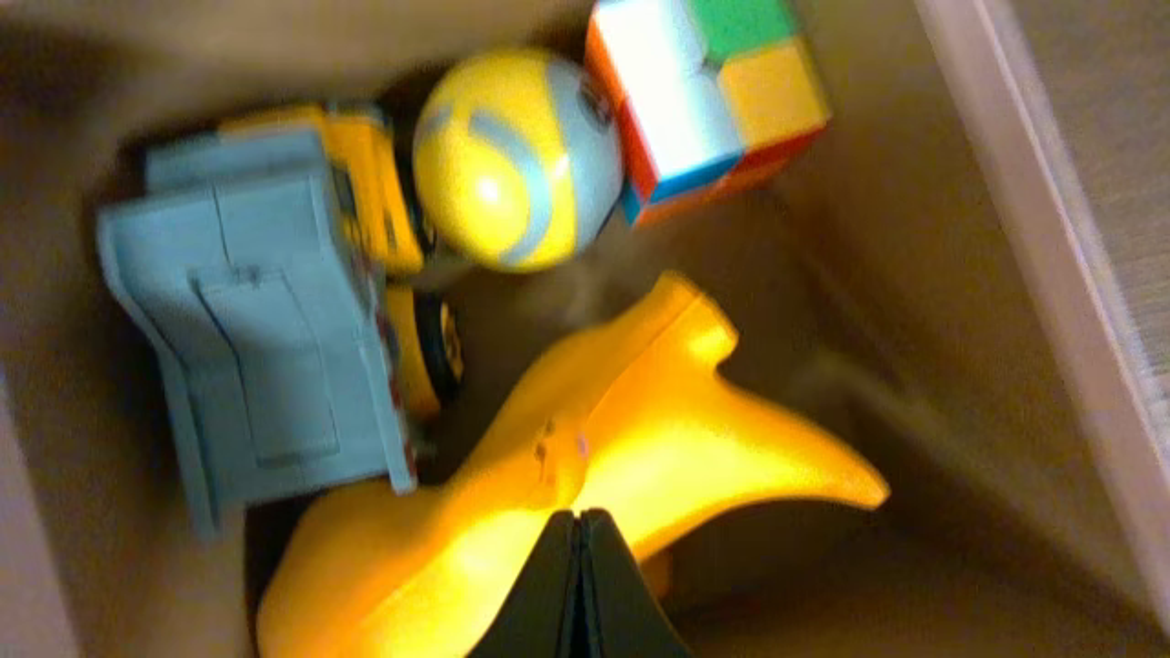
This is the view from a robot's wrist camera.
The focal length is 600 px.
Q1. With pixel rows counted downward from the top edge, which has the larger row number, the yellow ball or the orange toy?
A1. the orange toy

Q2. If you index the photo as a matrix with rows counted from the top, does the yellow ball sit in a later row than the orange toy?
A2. no

